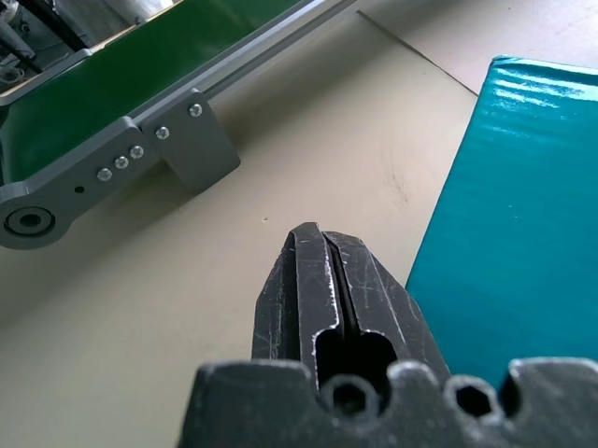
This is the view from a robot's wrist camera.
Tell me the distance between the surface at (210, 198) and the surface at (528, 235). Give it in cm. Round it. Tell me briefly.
Roughly 15 centimetres.
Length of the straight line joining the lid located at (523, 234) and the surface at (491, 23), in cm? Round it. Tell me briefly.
Straight line: 19 centimetres.
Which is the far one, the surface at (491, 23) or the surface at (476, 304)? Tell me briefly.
Probably the surface at (491, 23).
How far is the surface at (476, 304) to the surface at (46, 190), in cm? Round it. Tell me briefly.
Approximately 18 centimetres.
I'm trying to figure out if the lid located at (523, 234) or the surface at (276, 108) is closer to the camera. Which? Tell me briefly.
the lid located at (523, 234)
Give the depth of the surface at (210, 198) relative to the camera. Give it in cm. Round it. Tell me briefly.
Close to 20 centimetres.
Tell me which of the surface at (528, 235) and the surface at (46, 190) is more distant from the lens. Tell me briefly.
The surface at (46, 190) lies farther out.
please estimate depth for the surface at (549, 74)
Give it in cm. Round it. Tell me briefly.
It's 13 centimetres away.
